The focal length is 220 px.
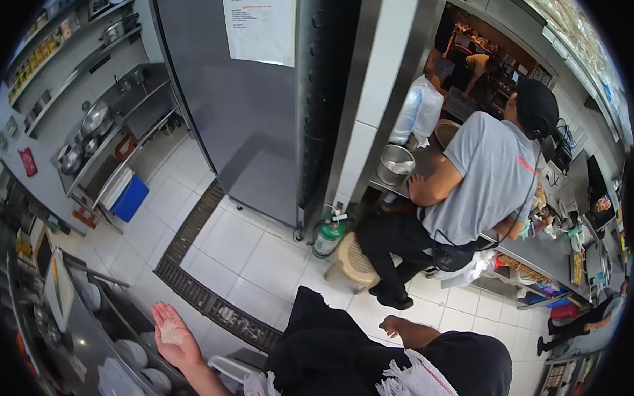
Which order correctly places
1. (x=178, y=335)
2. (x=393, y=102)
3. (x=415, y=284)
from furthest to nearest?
(x=415, y=284), (x=393, y=102), (x=178, y=335)

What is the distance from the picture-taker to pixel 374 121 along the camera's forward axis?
1.853 feet

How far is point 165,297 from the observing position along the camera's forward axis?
1.248 m

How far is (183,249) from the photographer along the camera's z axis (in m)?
1.512

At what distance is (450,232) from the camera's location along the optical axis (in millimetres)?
656

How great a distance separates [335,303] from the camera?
1353mm

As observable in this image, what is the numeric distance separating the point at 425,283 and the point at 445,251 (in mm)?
1101

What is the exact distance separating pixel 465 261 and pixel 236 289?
4.745 feet

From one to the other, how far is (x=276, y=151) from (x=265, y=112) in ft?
1.304

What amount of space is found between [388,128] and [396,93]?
0.394 ft

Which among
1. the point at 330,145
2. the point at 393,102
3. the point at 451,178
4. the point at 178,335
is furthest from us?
the point at 330,145

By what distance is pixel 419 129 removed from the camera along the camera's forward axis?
857 millimetres

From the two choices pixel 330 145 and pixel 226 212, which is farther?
pixel 226 212

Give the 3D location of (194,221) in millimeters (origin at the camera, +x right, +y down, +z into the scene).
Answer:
(-1060, 205, 1644)

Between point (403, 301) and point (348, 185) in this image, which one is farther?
point (403, 301)

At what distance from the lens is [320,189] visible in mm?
1067

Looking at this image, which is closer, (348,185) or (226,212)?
(348,185)

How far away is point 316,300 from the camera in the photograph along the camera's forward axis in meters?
0.957

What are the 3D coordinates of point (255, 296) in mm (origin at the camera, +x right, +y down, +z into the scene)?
(-443, 715, 1397)

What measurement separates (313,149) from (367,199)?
0.666 metres

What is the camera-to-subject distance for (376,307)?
4.755ft

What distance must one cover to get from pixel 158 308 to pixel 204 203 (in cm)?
155.2

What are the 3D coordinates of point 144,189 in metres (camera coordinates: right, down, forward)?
(-1.657, -0.084, 1.574)
